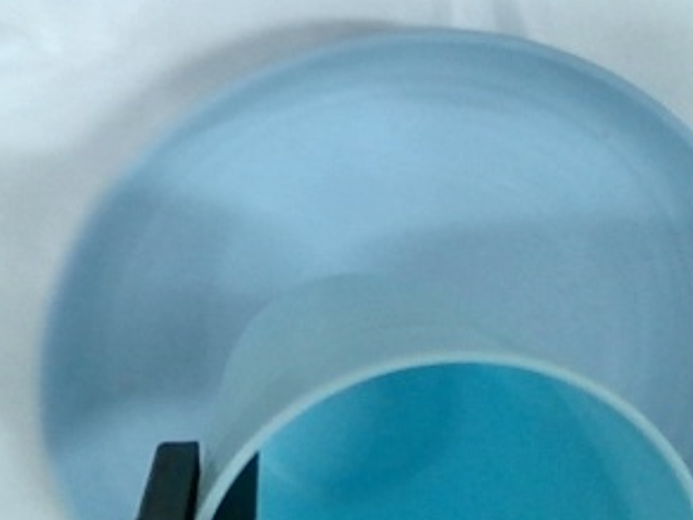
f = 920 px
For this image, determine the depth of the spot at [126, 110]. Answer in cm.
roughly 23.3 cm
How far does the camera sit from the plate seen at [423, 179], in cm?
roughly 24.6 cm
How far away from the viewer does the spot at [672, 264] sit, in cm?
roughly 26.2 cm
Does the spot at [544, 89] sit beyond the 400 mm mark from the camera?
nope
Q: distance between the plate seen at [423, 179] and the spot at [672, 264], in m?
roughly 0.074 m
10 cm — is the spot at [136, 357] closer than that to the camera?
nope
